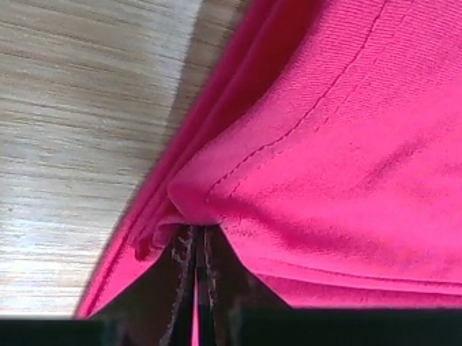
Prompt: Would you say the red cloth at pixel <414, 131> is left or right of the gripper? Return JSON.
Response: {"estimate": "right"}

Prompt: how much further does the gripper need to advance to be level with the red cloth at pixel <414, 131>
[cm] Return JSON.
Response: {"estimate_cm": 2.5}

